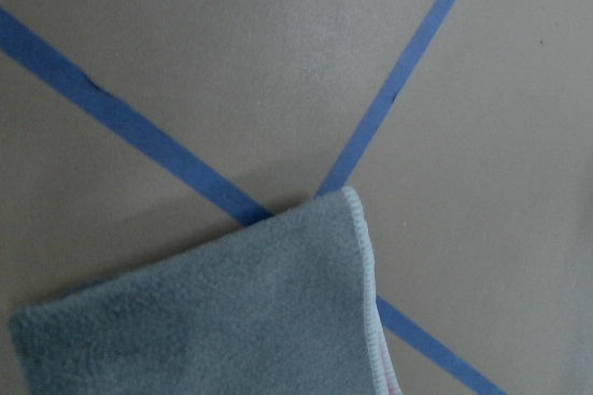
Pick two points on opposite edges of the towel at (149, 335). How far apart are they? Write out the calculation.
True size ≈ 13.5 cm
Endpoints: (20, 361), (375, 290)
Apparent size = √((375 − 20)² + (361 − 290)²) = 362 px
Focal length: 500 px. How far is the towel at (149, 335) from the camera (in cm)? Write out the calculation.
Distance = focal length × true size / apparent size = 500 × 13.5 / 362 = 18.6 cm
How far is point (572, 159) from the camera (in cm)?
32.6
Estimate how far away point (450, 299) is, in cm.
26.2
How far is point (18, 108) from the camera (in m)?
0.150
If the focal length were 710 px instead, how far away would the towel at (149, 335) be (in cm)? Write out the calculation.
Distance = focal length × true size / apparent size = 710 × 13.5 / 362 = 26.5 cm
